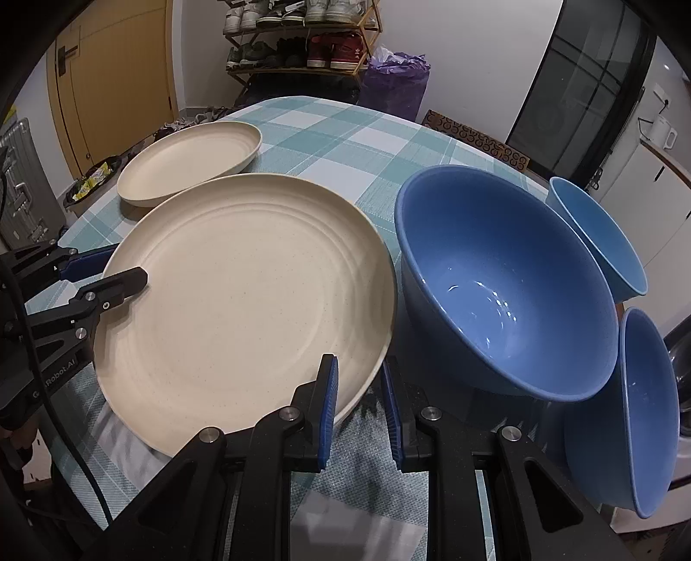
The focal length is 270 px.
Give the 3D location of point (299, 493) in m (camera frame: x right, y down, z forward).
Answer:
(-0.032, 0.108, 0.115)

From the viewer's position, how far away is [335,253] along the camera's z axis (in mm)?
183

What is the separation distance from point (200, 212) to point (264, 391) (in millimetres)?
150

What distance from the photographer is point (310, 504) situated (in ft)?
0.369

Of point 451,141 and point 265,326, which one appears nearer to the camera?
point 265,326

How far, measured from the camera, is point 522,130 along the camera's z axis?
122.3cm

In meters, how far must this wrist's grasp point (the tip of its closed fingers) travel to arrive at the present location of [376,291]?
0.052

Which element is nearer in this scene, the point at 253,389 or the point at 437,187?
the point at 253,389

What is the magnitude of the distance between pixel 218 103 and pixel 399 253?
190.9 centimetres

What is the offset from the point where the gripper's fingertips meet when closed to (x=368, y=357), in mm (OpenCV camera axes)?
(4, -6, 7)

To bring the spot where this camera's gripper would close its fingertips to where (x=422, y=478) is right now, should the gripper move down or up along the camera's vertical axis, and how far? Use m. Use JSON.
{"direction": "down", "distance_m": 0.071}

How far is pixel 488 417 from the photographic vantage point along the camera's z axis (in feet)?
0.507

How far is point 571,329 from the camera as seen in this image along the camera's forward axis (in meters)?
0.145

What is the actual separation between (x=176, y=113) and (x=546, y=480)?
2.342 meters

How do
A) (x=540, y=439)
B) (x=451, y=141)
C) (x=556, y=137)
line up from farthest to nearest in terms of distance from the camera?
(x=556, y=137), (x=451, y=141), (x=540, y=439)

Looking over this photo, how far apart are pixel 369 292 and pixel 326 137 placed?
0.290 meters

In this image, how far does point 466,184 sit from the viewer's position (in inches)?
6.68

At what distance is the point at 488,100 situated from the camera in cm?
76.4

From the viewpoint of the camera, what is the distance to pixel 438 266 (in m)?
0.193

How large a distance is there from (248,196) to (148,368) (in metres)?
0.150

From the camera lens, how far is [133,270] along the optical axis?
0.127 metres

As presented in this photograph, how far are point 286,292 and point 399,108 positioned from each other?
93.4cm

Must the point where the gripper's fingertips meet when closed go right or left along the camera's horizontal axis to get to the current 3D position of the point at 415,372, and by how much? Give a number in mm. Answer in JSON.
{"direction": "right", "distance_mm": 36}

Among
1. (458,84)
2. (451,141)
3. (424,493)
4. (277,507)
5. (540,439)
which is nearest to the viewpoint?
(277,507)

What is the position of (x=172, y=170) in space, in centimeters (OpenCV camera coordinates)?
(-23.5, -16.3, 24.6)

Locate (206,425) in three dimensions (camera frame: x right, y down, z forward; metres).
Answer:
(-0.081, 0.068, 0.113)
